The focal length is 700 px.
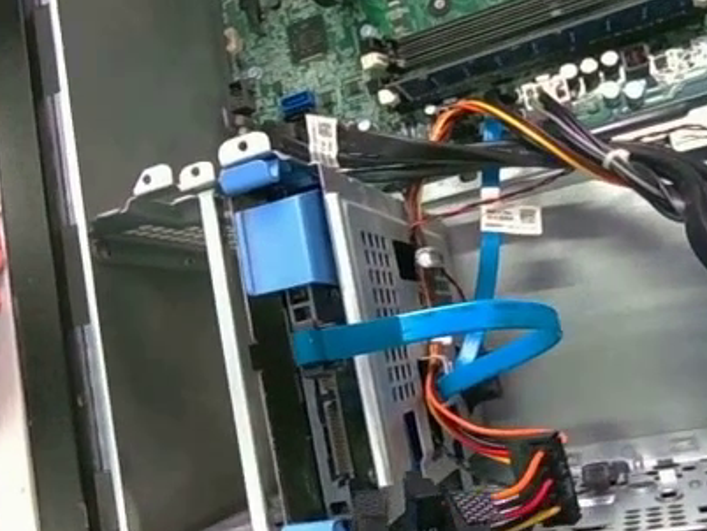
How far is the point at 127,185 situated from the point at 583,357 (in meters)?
0.22

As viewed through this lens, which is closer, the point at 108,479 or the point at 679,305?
the point at 108,479

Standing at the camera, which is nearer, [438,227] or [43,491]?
[43,491]

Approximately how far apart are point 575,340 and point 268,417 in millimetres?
174

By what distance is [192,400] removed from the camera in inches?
11.42

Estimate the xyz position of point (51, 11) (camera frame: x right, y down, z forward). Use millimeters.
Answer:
(-101, -85, 234)

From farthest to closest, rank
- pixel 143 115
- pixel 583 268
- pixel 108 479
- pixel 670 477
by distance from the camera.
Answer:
pixel 583 268 → pixel 143 115 → pixel 670 477 → pixel 108 479

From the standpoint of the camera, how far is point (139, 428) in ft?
0.83

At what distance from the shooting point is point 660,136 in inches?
11.93

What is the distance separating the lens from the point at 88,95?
10.66 inches

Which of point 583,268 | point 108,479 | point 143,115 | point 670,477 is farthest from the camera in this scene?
point 583,268

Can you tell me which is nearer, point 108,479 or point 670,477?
point 108,479

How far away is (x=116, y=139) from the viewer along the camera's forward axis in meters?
0.28

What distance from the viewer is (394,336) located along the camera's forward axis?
0.568ft

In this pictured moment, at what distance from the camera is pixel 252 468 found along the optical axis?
0.21 m

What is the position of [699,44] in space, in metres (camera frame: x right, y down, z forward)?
(0.151, -0.096, 0.296)

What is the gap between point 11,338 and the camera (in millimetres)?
462

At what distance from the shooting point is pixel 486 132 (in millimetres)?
294

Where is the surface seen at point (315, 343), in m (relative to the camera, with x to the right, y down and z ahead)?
(-0.009, 0.019, 0.170)

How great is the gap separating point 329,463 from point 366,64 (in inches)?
8.00

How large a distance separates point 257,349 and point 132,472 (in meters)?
0.07

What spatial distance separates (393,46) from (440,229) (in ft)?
0.31
